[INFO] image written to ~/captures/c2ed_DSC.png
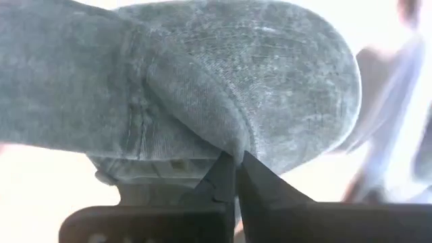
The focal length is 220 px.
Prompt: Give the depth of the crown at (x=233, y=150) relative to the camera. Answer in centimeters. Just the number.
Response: 10.6

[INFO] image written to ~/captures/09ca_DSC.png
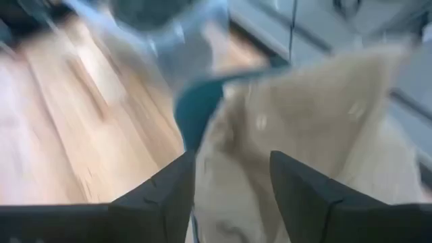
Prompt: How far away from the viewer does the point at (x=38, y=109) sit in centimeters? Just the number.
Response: 39.3

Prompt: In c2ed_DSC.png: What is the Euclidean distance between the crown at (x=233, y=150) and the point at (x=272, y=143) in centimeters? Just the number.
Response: 4.1

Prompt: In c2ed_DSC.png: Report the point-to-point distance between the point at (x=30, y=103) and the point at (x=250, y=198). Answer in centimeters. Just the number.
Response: 12.1

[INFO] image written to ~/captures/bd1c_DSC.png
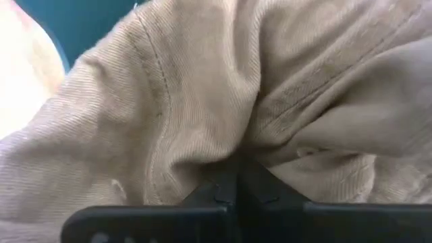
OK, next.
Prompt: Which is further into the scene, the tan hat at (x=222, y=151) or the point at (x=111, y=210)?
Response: tan hat at (x=222, y=151)

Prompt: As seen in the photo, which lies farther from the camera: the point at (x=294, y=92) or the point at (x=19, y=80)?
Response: point at (x=19, y=80)

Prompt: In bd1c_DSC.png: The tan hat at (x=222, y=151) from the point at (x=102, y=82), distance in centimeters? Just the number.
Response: 5.7

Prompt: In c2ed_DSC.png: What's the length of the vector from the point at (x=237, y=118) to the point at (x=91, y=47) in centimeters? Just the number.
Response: 8.5

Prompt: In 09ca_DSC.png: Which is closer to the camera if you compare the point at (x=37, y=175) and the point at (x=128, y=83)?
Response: point at (x=37, y=175)

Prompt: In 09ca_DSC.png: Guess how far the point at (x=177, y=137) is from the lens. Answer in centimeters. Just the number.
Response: 35.0

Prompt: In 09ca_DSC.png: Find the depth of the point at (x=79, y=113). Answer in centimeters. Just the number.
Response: 38.3

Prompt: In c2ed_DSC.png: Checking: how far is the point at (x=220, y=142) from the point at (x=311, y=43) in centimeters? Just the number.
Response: 8.4

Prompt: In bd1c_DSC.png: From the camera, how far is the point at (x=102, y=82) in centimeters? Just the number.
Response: 8.9

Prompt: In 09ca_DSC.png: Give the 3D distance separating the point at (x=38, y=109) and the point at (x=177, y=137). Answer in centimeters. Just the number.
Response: 26.7

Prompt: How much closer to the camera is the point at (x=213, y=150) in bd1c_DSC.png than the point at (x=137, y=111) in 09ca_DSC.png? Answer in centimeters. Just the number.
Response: 28.7

